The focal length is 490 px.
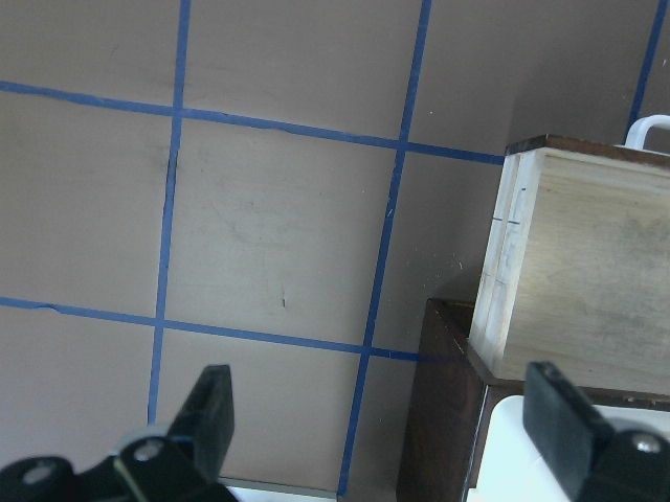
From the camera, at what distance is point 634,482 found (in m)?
0.082

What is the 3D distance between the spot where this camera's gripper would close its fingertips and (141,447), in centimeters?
8.0

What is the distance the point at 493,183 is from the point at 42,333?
53.4cm

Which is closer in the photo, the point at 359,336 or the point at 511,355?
the point at 511,355

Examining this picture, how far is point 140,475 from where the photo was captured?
9.0cm

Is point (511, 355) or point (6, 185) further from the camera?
point (6, 185)

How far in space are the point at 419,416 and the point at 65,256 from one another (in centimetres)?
42.6

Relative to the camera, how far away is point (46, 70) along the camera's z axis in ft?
1.644

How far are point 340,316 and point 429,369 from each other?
0.116 m

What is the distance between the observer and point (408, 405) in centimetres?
58.1

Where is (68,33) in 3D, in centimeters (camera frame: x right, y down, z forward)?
(-27.9, -21.9, 49.5)

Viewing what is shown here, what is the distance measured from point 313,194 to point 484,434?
29.5 cm

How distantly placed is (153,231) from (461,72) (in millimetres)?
370

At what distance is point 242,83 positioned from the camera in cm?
50.7

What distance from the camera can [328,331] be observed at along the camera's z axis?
0.562m

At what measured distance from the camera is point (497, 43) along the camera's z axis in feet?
1.651

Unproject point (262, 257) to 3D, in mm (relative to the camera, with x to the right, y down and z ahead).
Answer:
(-90, 9, 544)

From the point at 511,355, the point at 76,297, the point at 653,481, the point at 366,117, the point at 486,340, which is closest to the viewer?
the point at 653,481

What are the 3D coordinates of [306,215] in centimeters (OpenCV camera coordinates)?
(-4.1, -3.7, 53.5)

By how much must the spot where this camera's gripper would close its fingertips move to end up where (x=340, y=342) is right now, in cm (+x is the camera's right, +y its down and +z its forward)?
(-1.4, 6.9, 40.5)

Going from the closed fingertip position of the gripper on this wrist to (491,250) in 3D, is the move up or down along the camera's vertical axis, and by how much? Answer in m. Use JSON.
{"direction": "up", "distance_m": 0.038}

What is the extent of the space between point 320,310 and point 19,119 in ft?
1.239

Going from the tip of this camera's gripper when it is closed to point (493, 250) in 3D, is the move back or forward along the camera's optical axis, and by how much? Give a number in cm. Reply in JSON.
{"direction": "forward", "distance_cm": 25.7}

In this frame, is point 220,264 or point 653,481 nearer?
point 653,481

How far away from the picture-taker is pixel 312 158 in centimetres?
52.3

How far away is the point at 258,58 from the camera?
1.647ft

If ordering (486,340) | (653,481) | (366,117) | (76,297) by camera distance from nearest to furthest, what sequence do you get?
(653,481), (486,340), (366,117), (76,297)
